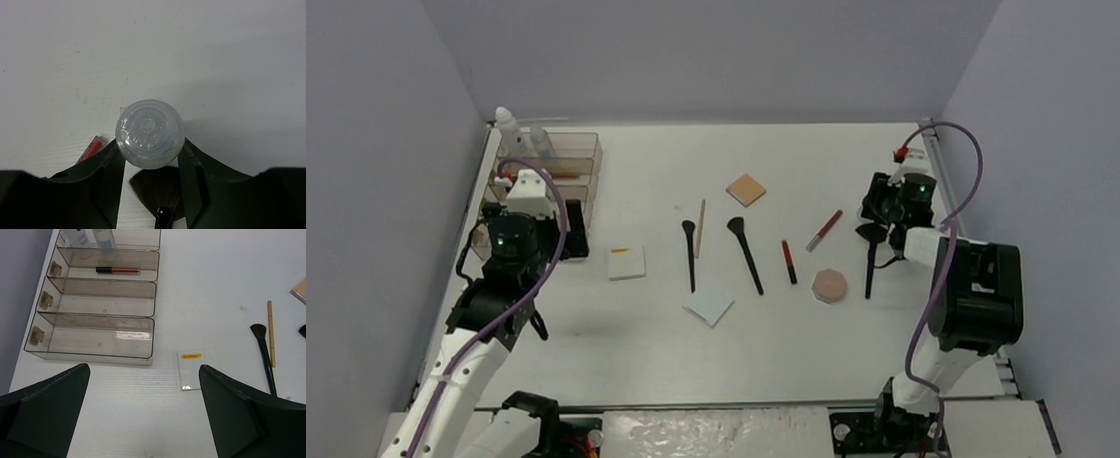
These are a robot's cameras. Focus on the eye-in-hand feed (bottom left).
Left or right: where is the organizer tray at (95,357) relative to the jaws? The organizer tray at (95,357)? left.
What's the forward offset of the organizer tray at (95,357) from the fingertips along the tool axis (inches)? 4.6 inches or so.
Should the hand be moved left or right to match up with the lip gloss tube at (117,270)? Left, I think.
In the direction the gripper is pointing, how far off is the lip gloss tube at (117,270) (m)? About 0.332 meters.
